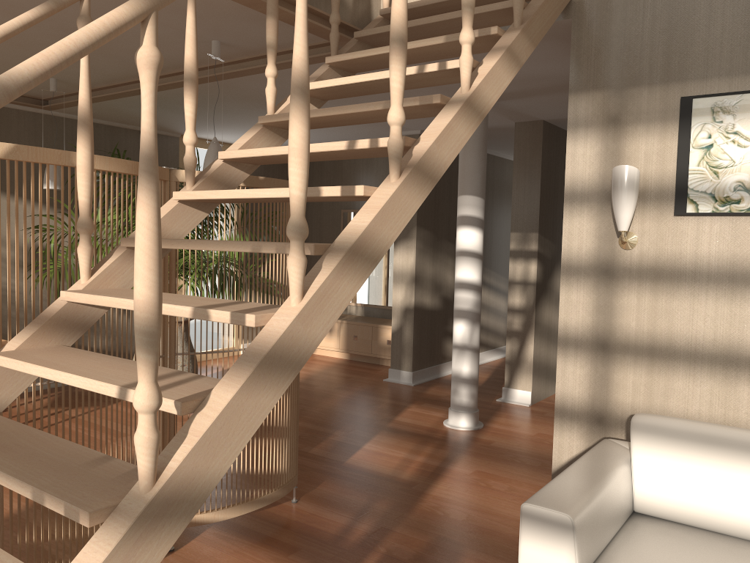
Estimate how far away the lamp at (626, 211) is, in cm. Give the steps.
Endpoints: (626, 164), (623, 249)
True size ≈ 36.2 cm
Size in the image = √((626 − 623)² + (249 − 164)²) = 85 px
Focal length ≈ 650 px
Distance = focal length × true size / size in the image = 650 × 36.2 / 85 = 276.8 cm
